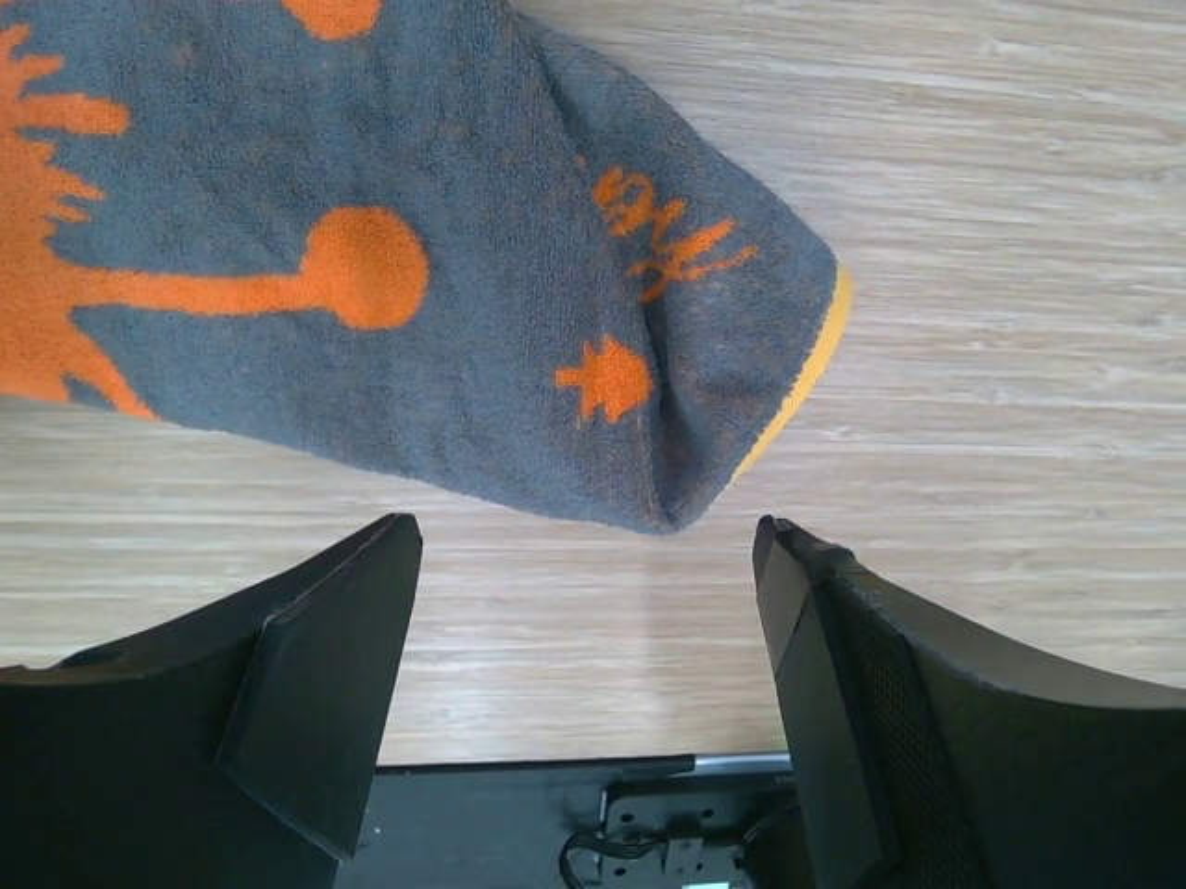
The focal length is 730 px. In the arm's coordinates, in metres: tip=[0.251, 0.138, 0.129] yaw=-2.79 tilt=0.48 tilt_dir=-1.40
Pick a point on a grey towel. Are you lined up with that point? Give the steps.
Grey towel: pixel (397, 236)
Going straight down, the gripper lands at: (561, 397)
Gap right in the image ≈ -0.048 m
Gap up in the image ≈ 0.047 m
Image right, in the arm's axes = (cos(yaw), sin(yaw)) = (cos(-2.79), sin(-2.79)) = (-0.939, -0.344)
Image up, in the arm's axes = (-sin(yaw), cos(yaw)) = (0.344, -0.939)
Move = gap right × image right + gap up × image up = -0.048 × (-0.939, -0.344) + 0.047 × (0.344, -0.939) = (0.061, -0.028) m
New position = tip + move = (0.251, 0.138) + (0.061, -0.028) = (0.312, 0.110) m
Length of the move = √(0.061² + (-0.028)²) = 0.067 m
Lined up (within 0.02 m)? 0.067 ≥ 0.02, so no
